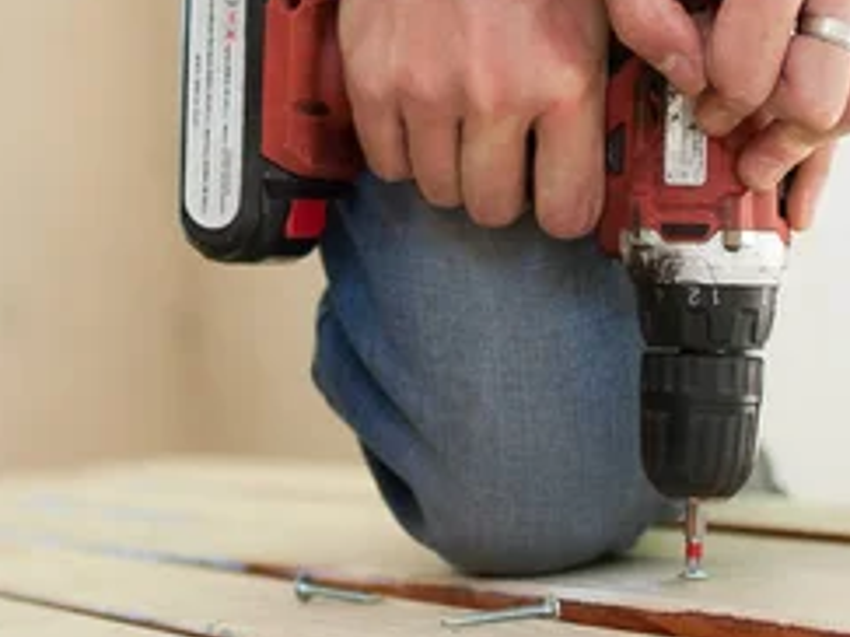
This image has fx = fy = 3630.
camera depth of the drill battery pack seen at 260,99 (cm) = 121
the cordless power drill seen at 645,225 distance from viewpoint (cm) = 112
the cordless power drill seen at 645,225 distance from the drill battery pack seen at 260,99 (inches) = 6
